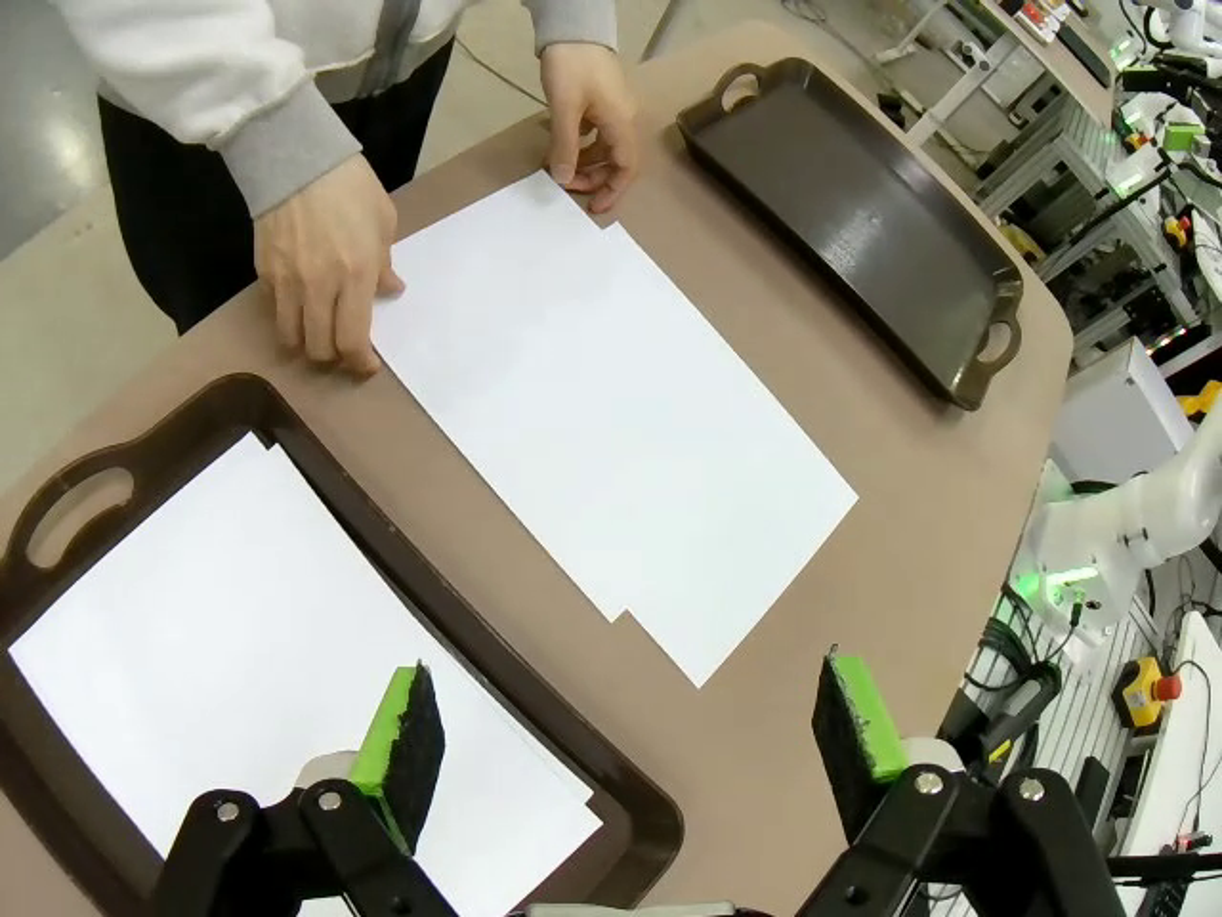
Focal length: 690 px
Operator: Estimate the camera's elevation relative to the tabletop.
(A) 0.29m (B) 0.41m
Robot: (B)
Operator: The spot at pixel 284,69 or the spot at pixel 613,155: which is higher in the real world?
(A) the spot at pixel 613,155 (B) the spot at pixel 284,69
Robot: (B)
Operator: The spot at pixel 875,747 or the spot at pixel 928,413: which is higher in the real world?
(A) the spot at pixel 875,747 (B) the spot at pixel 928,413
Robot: (A)
